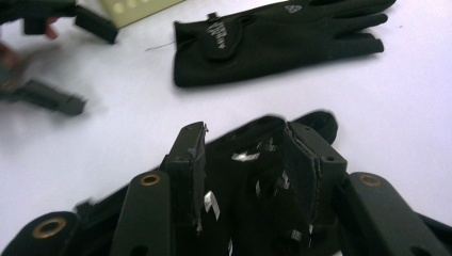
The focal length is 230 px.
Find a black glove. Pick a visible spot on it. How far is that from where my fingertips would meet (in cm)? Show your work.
Where the fingertips would meet: at (243, 141), depth ≈ 11.2 cm
Black glove: at (252, 44), depth ≈ 20.3 cm
Ahead = object depth - fingertip depth = 20.3 - 11.2 = 9.1 cm
Right of the fingertips ≈ 1.4 cm
Down from the fingertips ≈ -8.0 cm
Total distance = √(ahead² + right² + down²) = √(9.1² + 1.4² + (-8.0)²) = 12.2 cm
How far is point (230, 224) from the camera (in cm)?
12.9
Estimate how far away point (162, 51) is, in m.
0.235
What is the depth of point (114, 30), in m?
0.241
